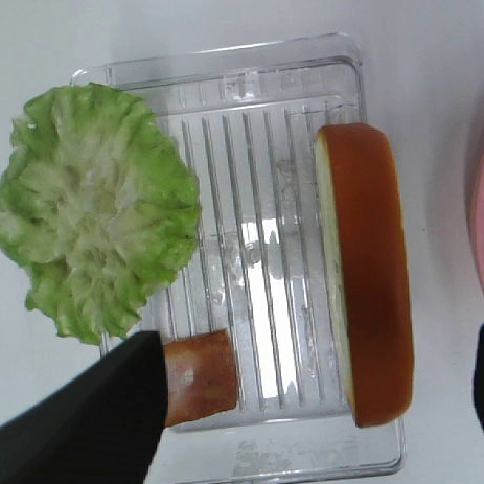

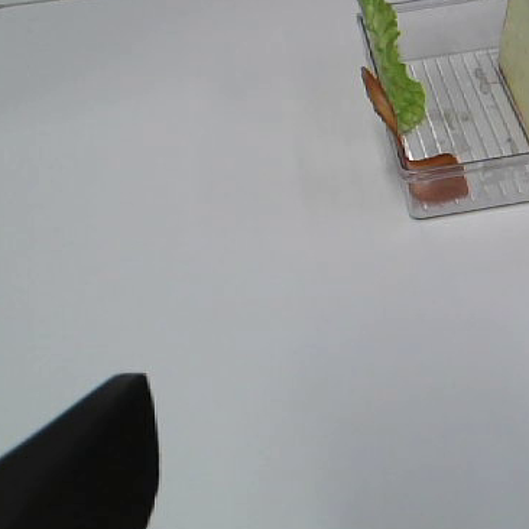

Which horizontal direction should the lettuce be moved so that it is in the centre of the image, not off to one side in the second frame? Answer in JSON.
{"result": "left"}

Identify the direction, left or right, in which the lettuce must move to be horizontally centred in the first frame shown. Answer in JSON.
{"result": "right"}

